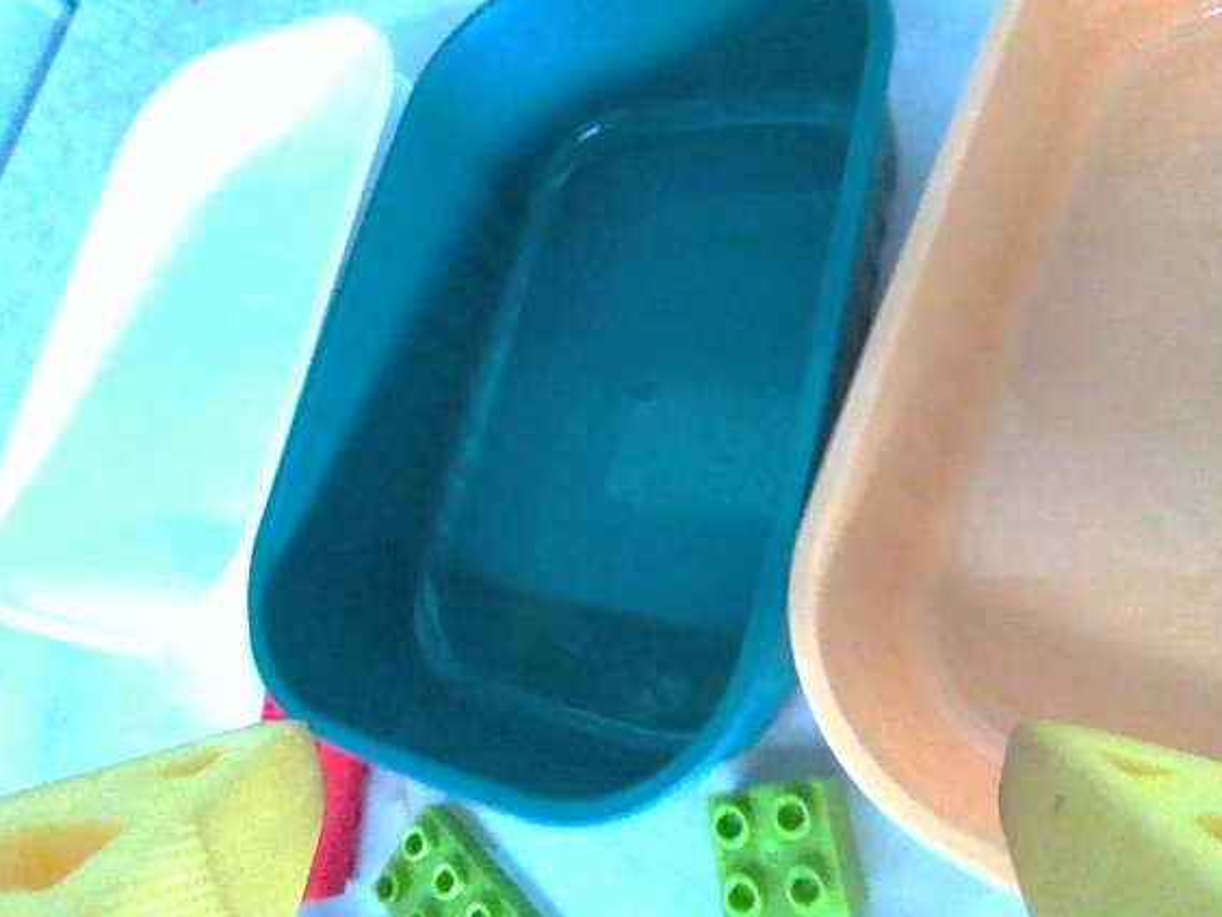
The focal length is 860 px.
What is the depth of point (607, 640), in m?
0.263
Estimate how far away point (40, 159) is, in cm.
56.3
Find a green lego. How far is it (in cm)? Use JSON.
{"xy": [787, 850], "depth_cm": 20.5}
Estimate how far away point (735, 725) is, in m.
0.176
